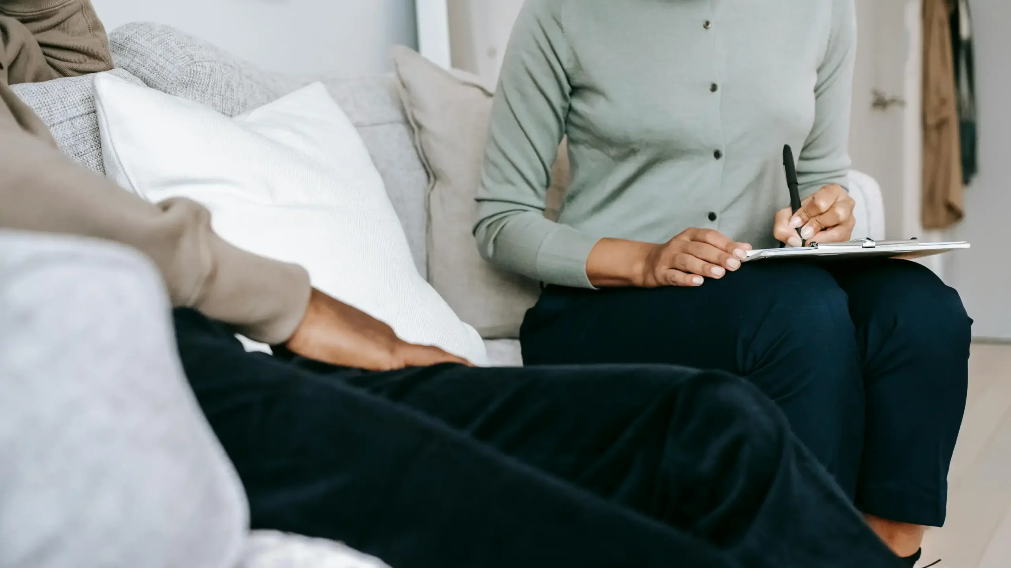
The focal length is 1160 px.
1. Longest side of the clipboard seen at [857, 251] — how long in feet? No need to be exact. Reply in plain English.
The estimated length of the clipboard seen at [857, 251] is 1 ft.
2. Which is the bigger of the two objects in reality, the black pen seen at [792, 184] or the beige cushion seen at [456, 190]? Reply in plain English.
Between the beige cushion seen at [456, 190] and the black pen seen at [792, 184], the bigger item is the beige cushion.
